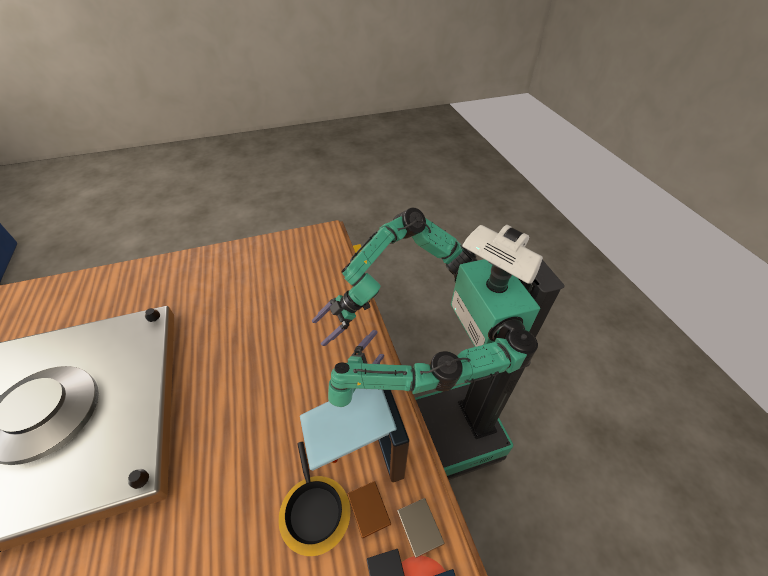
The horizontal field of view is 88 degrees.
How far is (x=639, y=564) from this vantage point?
1.848 m

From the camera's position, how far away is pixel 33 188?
3.896m

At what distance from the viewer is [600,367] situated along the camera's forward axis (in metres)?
2.559

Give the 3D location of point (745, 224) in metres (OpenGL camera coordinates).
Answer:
(2.995, 0.526, -3.300)

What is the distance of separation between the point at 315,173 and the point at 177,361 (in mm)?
2852

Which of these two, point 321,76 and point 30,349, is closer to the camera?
point 30,349

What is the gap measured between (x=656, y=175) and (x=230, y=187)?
4.221 m

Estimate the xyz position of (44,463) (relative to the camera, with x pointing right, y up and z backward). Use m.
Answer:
(-1.120, -0.579, -1.314)

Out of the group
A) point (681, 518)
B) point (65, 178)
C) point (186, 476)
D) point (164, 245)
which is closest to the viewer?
point (186, 476)

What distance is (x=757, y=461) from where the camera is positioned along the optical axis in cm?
216.5

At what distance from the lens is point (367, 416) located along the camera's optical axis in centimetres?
118.3

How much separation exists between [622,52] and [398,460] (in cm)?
466.7

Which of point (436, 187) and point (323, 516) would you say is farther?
point (436, 187)

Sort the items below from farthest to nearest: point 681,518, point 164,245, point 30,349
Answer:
point 164,245, point 681,518, point 30,349

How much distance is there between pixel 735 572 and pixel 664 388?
939mm

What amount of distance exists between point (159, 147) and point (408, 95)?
9.816ft

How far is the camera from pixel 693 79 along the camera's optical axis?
3430 millimetres

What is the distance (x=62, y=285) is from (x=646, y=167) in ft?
16.019

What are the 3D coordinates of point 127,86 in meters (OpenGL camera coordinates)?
(-2.591, 2.035, -4.024)

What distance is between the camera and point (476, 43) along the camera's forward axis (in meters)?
4.809

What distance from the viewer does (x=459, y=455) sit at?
1.937m

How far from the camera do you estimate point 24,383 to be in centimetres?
146.5

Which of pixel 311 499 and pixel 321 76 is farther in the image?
pixel 321 76
